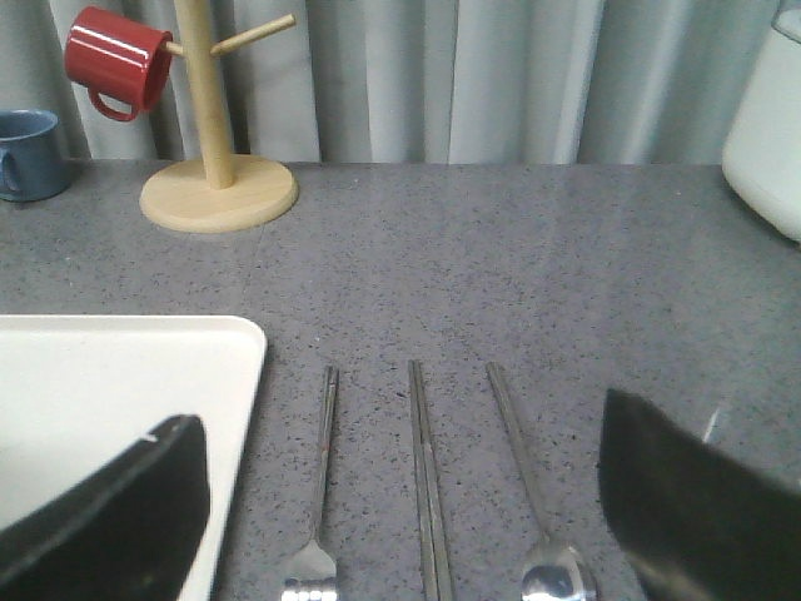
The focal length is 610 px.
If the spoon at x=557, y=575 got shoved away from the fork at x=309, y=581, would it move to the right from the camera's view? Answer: yes
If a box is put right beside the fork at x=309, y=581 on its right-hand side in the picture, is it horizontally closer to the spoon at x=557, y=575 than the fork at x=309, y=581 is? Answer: yes
